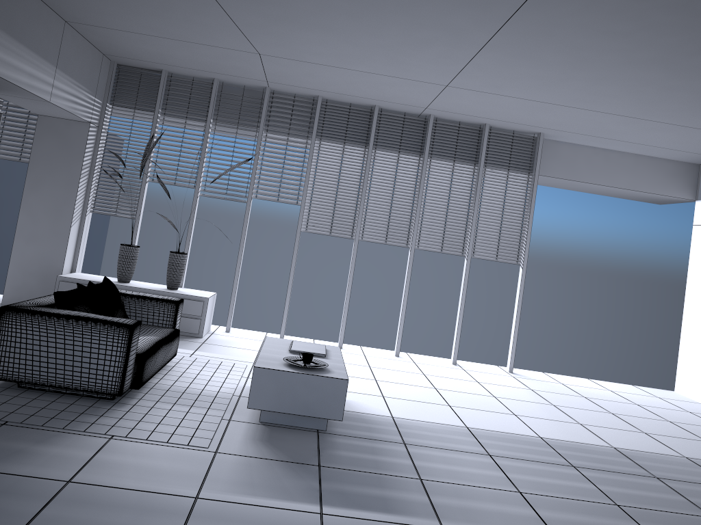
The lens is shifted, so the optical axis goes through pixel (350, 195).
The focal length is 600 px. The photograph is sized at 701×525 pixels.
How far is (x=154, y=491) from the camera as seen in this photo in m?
2.89

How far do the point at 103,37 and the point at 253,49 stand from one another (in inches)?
67.5

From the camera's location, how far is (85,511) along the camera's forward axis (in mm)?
2600

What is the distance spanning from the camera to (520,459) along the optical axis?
13.8ft

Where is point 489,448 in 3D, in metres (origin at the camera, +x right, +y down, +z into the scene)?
(1.00, 1.82, 4.35)

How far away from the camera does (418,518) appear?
9.94 feet

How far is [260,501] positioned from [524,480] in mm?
1770

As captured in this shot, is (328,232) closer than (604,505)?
No

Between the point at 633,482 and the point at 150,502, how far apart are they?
3172mm

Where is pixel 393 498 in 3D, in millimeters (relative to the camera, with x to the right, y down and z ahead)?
(228, 1621, 3221)

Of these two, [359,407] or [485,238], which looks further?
[485,238]

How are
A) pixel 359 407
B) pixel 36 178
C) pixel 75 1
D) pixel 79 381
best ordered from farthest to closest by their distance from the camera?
pixel 36 178, pixel 75 1, pixel 359 407, pixel 79 381

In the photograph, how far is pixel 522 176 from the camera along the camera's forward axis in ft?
25.6

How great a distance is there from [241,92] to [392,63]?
2.74 m

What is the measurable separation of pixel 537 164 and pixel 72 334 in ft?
18.9

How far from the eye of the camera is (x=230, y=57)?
6421 mm

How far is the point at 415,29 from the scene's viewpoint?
477cm

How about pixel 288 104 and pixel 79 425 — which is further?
pixel 288 104

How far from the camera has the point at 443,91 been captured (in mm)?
6505

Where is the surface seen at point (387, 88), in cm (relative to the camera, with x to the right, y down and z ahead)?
(42, -119, 671)

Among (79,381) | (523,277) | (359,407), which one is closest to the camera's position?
(79,381)

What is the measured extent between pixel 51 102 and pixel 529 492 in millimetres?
5429

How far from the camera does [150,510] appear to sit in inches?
106
